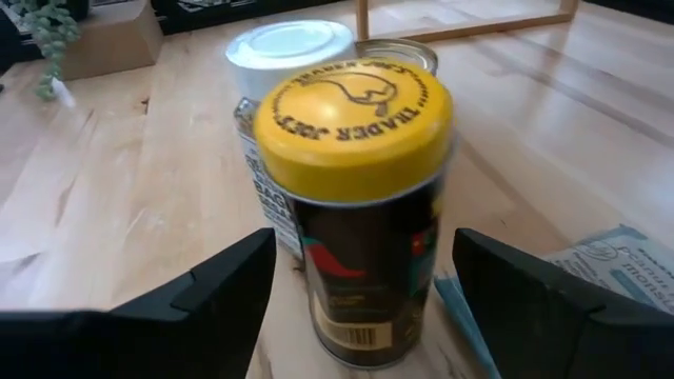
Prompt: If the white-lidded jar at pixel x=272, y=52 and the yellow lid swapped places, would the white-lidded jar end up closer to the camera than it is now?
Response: Yes

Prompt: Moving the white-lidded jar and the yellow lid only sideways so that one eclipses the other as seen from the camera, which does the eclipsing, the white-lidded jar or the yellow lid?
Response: The yellow lid

